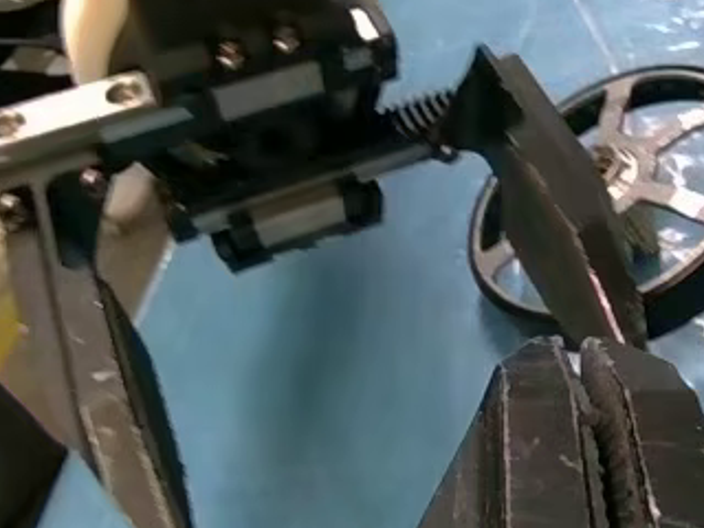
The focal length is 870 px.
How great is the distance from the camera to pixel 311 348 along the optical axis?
243 mm

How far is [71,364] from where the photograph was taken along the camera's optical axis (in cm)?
13.9

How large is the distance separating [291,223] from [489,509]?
124mm

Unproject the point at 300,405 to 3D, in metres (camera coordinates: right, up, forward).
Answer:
(-0.013, -0.037, 0.230)

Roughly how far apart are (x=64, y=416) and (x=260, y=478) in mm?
91

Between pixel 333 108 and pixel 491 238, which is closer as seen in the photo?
pixel 333 108

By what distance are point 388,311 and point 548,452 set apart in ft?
0.57

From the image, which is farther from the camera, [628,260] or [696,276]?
[696,276]

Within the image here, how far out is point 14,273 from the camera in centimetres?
15.0

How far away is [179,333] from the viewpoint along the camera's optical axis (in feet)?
0.88

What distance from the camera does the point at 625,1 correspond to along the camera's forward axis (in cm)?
31.8

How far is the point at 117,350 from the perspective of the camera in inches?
5.49

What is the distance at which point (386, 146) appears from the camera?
0.18 metres

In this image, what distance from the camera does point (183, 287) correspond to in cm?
28.2

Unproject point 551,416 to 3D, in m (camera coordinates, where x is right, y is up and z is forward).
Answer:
(0.017, -0.014, 0.075)

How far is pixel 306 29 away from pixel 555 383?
3.87 inches

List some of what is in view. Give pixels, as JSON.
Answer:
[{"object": "spoked rotor", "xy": [628, 203]}]

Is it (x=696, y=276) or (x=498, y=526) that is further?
(x=696, y=276)
